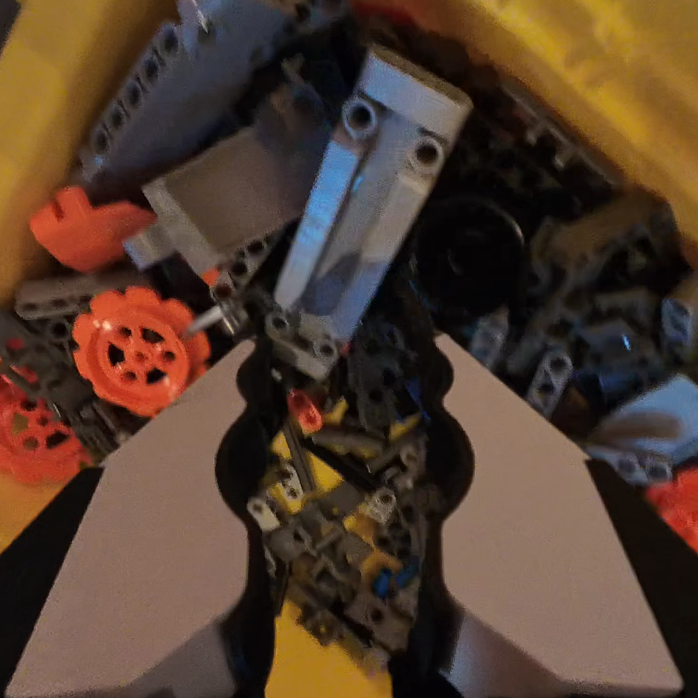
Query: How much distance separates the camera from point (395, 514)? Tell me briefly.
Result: 20.1 cm, roughly.
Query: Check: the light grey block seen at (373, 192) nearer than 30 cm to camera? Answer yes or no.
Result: Yes.
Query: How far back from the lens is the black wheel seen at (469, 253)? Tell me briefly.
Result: 14.8 cm or so.
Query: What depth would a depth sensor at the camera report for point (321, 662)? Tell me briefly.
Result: I'd say 21.3 cm.
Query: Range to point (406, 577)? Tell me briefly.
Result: Approximately 20.9 cm.
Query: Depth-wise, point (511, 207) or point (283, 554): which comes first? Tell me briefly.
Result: Point (511, 207) sits closer.
